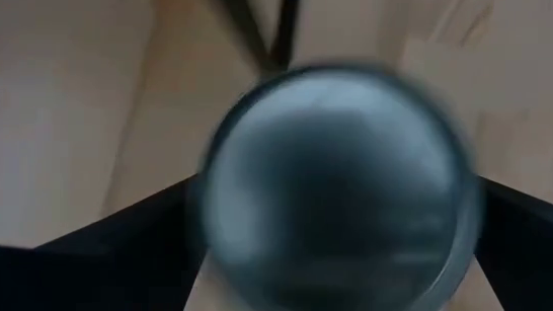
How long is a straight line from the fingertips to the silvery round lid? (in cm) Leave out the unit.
3.2
